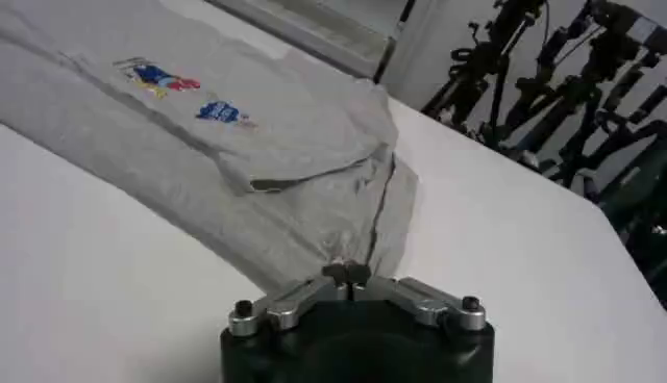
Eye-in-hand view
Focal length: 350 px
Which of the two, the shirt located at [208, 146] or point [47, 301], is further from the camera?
the shirt located at [208, 146]
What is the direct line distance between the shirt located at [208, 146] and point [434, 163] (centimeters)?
about 28.3 cm
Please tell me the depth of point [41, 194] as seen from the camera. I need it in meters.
about 0.217 m
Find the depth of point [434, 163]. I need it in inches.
about 17.9 in
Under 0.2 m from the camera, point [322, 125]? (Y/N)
N
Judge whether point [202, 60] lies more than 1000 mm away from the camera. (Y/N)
N
